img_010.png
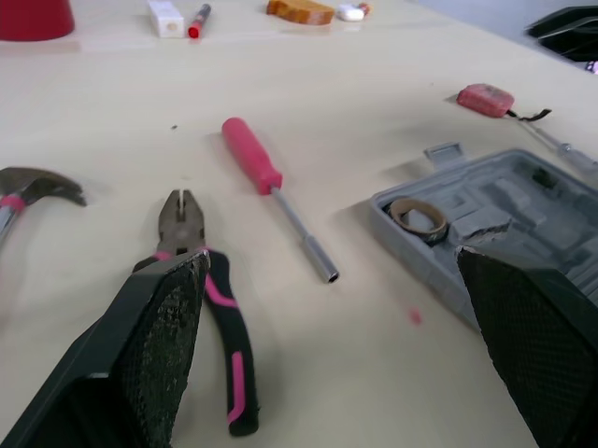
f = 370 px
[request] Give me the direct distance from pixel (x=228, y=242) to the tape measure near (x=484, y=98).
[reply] 37.3 centimeters.
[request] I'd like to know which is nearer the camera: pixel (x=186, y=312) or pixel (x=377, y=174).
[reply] Pixel (x=186, y=312).
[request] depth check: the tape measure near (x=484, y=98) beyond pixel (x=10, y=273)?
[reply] Yes.
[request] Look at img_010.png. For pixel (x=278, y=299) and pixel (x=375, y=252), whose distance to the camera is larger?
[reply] Pixel (x=375, y=252).
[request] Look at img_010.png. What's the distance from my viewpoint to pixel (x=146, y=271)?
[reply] 7.8 centimeters.
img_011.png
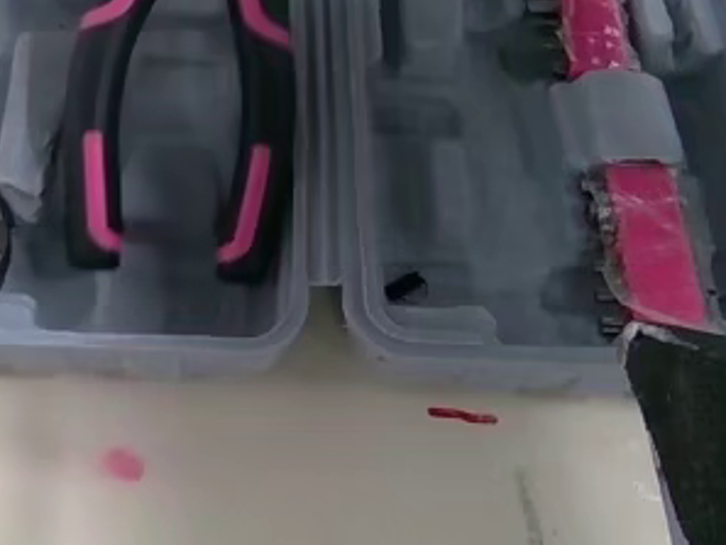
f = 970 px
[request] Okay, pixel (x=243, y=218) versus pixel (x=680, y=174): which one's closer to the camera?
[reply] Pixel (x=243, y=218).
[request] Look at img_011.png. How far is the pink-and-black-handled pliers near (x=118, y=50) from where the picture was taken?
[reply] 21.9 centimeters.
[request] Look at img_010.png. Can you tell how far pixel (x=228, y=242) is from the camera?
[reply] 23.2 centimeters.
